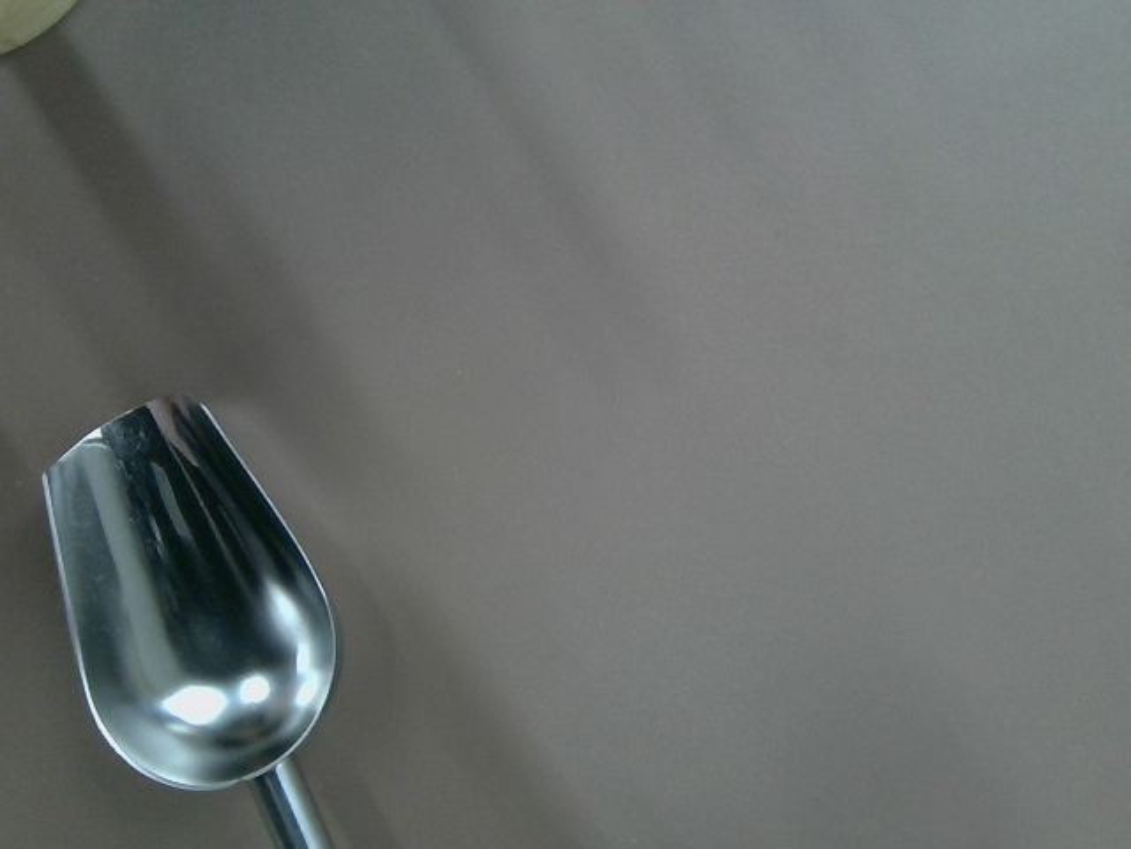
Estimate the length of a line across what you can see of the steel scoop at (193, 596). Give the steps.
True size ≈ 14.6 cm
Endpoints: (151, 403), (235, 781)
Apparent size = √((235 − 151)² + (781 − 403)²) = 387 px
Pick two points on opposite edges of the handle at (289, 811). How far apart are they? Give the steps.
True size ≈ 1.7 cm
Endpoints: (268, 821), (313, 801)
Apparent size = √((313 − 268)² + (821 − 801)²) = 49 px
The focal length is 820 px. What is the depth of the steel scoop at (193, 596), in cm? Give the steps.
Distance = focal length × true size ÷ apparent size = 820 × 14.6 ÷ 387 = 30.9 cm
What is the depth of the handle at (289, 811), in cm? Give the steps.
Distance = focal length × true size ÷ apparent size = 820 × 1.7 ÷ 49 = 28.4 cm
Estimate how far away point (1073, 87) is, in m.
0.328
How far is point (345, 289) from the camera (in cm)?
32.8
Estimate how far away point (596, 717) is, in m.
0.349
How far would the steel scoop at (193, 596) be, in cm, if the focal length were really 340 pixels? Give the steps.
Distance = focal length × true size ÷ apparent size = 340 × 14.6 ÷ 387 = 12.8 cm
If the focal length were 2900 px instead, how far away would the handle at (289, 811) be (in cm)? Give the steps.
Distance = focal length × true size ÷ apparent size = 2900 × 1.7 ÷ 49 = 100.6 cm
